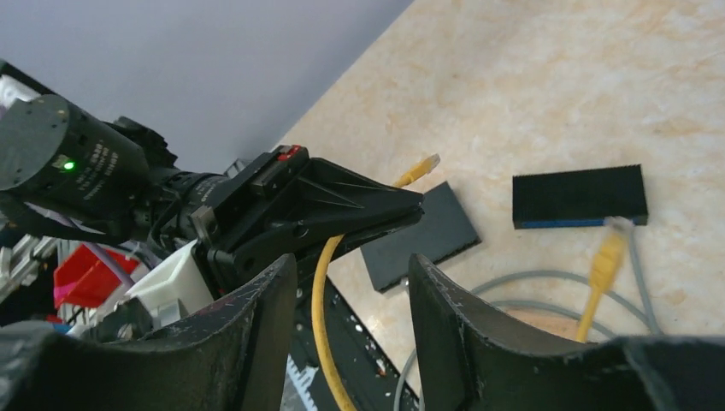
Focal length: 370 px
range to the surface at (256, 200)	0.22 m
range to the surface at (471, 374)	0.07 m
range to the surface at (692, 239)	0.39 m
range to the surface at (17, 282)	1.09 m
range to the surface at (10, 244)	1.15 m
